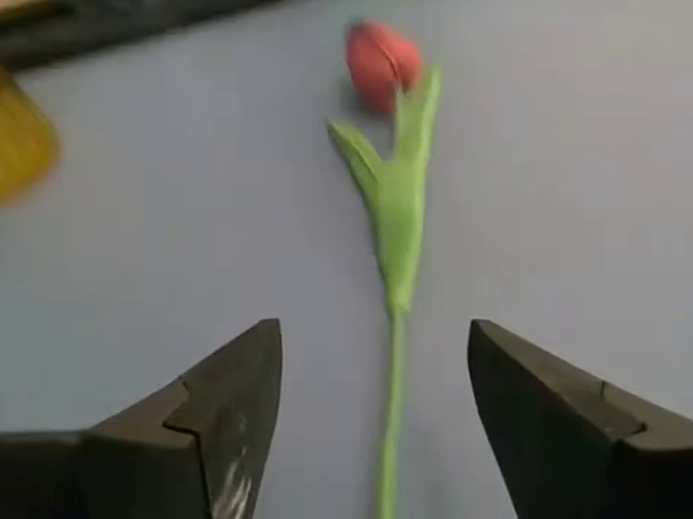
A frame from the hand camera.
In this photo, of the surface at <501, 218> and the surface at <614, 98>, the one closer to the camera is the surface at <501, 218>.
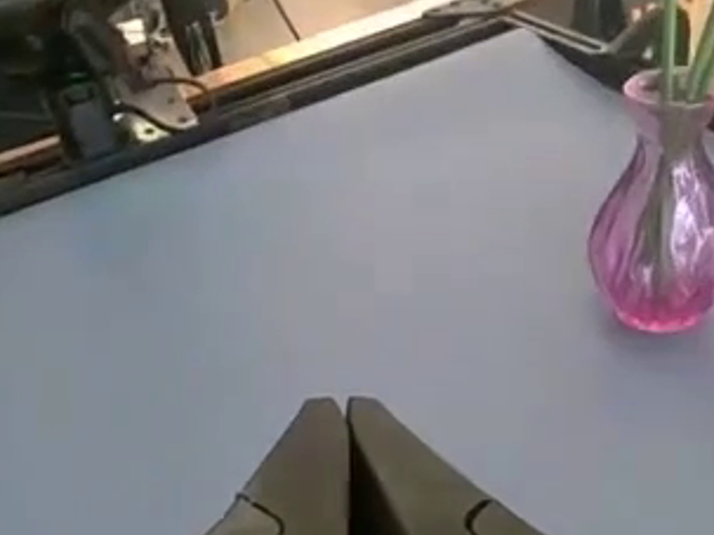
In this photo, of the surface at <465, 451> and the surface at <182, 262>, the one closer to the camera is the surface at <465, 451>.
